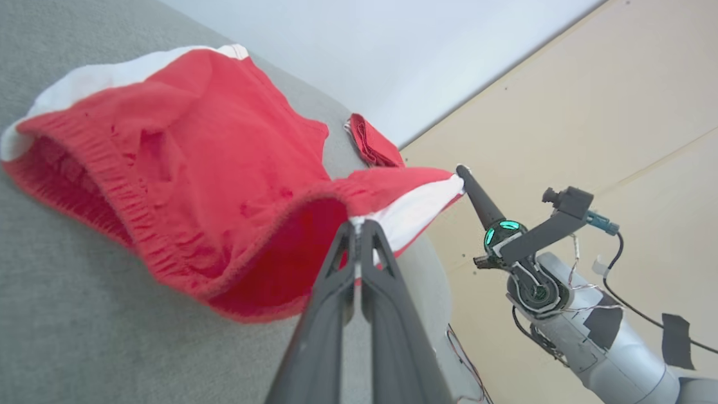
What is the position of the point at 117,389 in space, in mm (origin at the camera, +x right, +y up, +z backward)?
(-105, -82, -129)

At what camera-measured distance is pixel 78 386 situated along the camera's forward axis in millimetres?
118

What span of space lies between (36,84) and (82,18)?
9.2 centimetres

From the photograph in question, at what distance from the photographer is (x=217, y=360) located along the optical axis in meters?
0.18

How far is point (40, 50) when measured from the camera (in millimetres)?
169

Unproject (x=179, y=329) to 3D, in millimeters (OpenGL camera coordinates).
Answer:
(-96, -69, -164)

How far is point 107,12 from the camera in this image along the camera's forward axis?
0.24m

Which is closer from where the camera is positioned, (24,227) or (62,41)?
(24,227)

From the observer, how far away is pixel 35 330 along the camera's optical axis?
11.3 cm

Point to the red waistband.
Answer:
[212,188]

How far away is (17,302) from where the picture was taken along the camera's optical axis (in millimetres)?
112

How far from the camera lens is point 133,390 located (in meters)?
0.13

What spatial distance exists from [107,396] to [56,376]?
0.02 metres

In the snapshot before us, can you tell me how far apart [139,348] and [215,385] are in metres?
0.05

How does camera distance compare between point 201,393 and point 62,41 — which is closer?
point 201,393

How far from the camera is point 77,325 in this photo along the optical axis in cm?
12.6

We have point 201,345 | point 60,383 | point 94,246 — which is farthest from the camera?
point 201,345

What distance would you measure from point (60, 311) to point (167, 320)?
0.05 metres
